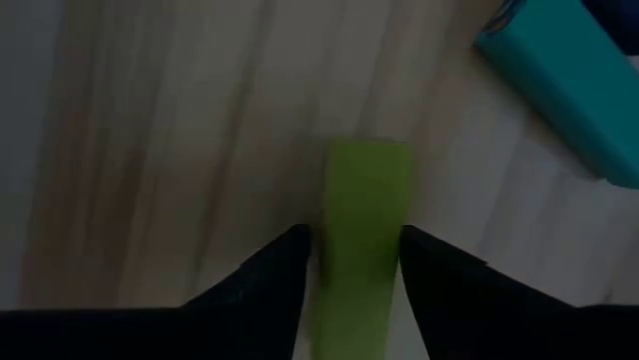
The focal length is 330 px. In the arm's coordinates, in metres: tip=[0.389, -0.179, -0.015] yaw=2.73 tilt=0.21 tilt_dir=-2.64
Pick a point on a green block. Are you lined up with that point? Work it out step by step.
Green block: at (366, 195)
Going straight down, the gripper lands at: (353, 237)
Offset right in the image ~ 0.000 m
Offset up in the image ~ 0.017 m
Image right, in the arm's axes = (cos(yaw), sin(yaw)) = (cos(2.73), sin(2.73)) = (-0.916, 0.400)
Image up, in the arm's axes = (-sin(yaw), cos(yaw)) = (-0.400, -0.916)
Move = offset right * image right + offset up * image up = 0.000 * (-0.916, 0.400) + 0.017 * (-0.400, -0.916) = (-0.007, -0.016) m
New position = tip + move = (0.389, -0.179) + (-0.007, -0.016) = (0.382, -0.195) m
Distance to move = sqrt((-0.007)**2 + (-0.016)**2) = 0.017 m
Lined up (within 0.02 m)? 0.017 < 0.02, so yes
